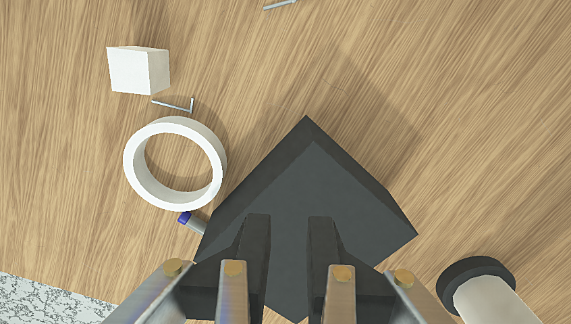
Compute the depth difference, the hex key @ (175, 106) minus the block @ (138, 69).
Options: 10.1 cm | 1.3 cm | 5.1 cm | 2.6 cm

5.1 cm

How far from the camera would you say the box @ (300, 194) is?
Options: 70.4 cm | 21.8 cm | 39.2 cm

21.8 cm

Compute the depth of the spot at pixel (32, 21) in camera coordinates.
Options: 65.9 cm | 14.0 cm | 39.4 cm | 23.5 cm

23.5 cm

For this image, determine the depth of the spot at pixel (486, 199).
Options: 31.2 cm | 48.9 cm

31.2 cm

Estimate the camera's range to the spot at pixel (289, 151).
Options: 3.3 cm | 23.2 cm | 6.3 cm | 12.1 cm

23.2 cm

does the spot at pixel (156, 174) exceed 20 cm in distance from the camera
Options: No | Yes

Yes

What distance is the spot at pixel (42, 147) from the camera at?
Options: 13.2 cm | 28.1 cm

28.1 cm

